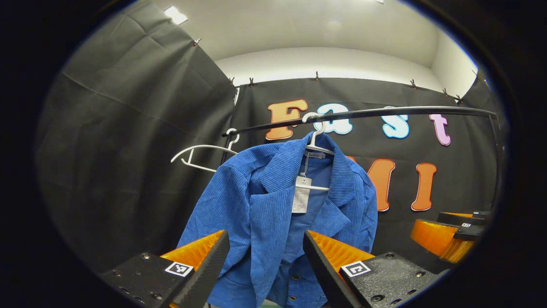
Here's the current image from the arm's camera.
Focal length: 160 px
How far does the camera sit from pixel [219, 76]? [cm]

97.8cm

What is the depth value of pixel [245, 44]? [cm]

167.6cm

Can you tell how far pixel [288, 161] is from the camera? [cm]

30.4cm

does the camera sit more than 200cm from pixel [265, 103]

no

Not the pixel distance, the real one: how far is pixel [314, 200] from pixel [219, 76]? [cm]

111.9cm

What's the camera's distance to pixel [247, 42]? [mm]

1628mm

